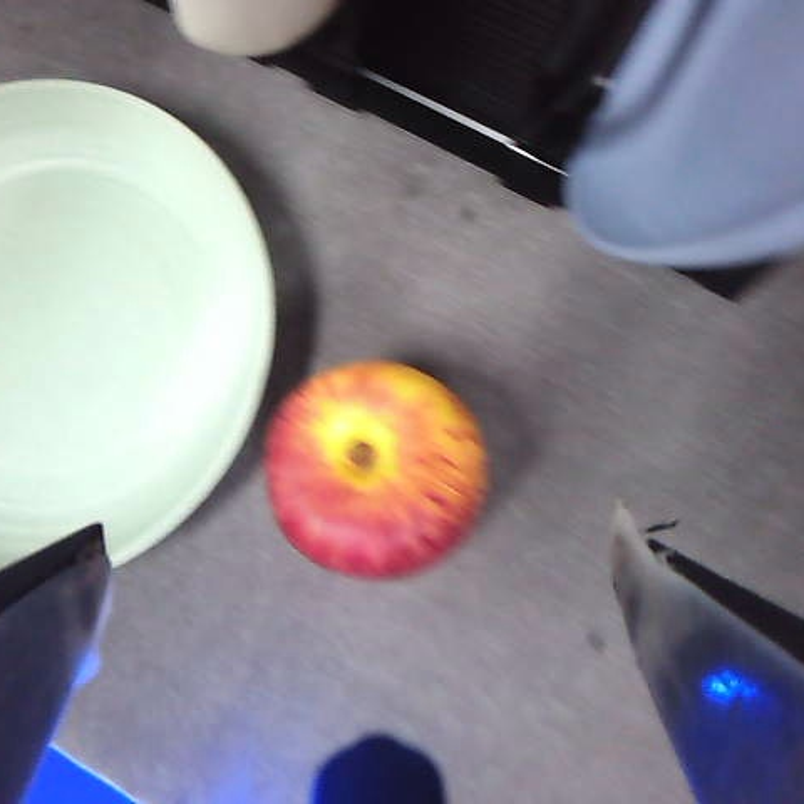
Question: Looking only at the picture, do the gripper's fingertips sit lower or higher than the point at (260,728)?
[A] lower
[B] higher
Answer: B

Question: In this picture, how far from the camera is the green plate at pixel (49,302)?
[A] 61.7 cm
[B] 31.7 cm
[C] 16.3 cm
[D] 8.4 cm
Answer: B

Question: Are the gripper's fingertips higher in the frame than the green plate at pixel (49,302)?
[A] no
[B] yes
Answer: A

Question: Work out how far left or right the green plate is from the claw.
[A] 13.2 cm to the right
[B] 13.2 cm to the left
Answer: B

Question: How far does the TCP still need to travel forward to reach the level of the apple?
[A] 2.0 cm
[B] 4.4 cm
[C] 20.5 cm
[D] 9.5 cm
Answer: D

